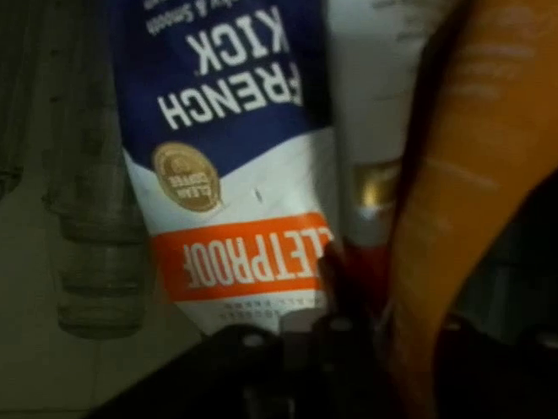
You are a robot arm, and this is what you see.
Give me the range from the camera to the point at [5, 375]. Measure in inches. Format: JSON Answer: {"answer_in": 15.1}
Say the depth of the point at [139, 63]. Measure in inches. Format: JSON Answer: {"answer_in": 6.1}
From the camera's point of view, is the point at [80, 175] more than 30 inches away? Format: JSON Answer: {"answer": false}
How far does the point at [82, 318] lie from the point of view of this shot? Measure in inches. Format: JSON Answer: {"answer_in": 13.5}
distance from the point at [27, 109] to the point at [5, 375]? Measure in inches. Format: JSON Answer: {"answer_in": 7.1}
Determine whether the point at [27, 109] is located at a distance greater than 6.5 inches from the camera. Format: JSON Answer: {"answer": true}
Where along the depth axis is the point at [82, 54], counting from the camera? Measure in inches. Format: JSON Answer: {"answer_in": 12.6}
